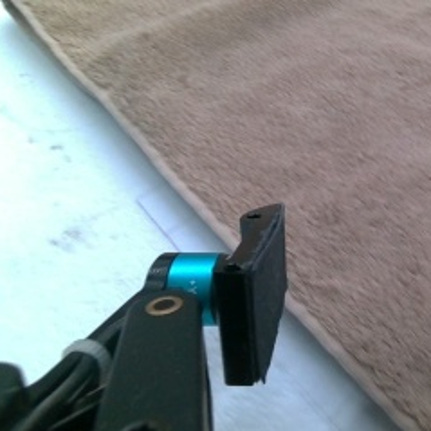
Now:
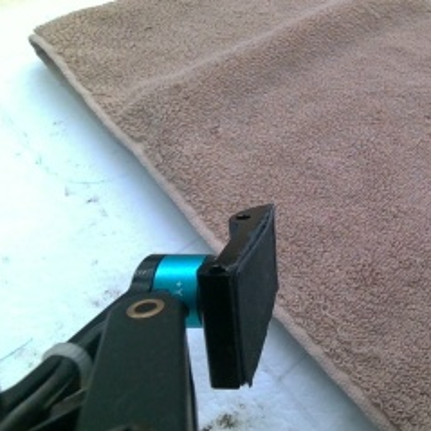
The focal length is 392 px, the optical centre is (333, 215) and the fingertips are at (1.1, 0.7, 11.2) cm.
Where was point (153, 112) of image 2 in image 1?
[120, 59]
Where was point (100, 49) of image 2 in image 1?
[70, 3]
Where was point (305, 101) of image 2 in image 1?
[277, 56]
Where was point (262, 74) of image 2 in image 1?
[235, 29]
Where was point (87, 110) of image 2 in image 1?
[54, 61]
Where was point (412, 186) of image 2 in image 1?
[380, 134]
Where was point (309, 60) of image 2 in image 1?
[283, 18]
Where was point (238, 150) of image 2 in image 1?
[207, 99]
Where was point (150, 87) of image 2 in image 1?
[119, 36]
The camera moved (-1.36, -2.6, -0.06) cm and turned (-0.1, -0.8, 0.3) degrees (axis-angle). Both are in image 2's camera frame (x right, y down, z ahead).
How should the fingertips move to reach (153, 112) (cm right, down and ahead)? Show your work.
Match in image 1: (120, 59)
Lens distortion: small
Without the rotation = (120, 59) rotated by (0.1, 0.8, -0.3) degrees = (126, 60)
Shift in y = 60 - 112 = -52 px
Pixels from centre = 60 - 215 = -155 px
Depth = (focal length * move down - pixels from centre * move ahead) / shift = (392 * (-2.6) - (-155) * (-0.06)) / (-52) = (-1019.2 - 9.3) / (-52) = -1028.5 / (-52) = 19.8 cm
Right of the camera = (x - centre x) * depth / focal length = (153 - 333) * 19.8 / 392 = -9.1 cm
Down from the camera = (y - centre y) * depth / focal length = (112 - 215) * 19.8 / 392 = -5.2 cm
From the fingertips = (right, down, depth) - fingertips = (-9.1, -5.2, 19.8) - (1.1, 0.7, 11.2) = (-10.2, -5.9, 8.6) cm
Would closing now pinch that exact spot? no
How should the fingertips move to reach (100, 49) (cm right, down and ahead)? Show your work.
Match in image 1: (70, 3)
Lens distortion: small
Without the rotation = (70, 3) rotated by (0.1, 0.8, -0.3) degrees = (77, 5)
Shift in y = 5 - 49 = -44 px
Pixels from centre = 5 - 215 = -210 px
Depth = (focal length * move down - pixels from centre * move ahead) / shift = (392 * (-2.6) - (-210) * (-0.06)) / (-44) = (-1019.2 - 12.6) / (-44) = -1031.8 / (-44) = 23.4 cm
Right of the camera ≈ -14.1 cm
Down from the camera ≈ -10.0 cm
From the fingertips = (right, down, depth) - fingertips = (-14.1, -10.0, 23.4) - (1.1, 0.7, 11.2) = (-15.2, -10.7, 12.2) cm
Would closing now pinch that exact spot? no
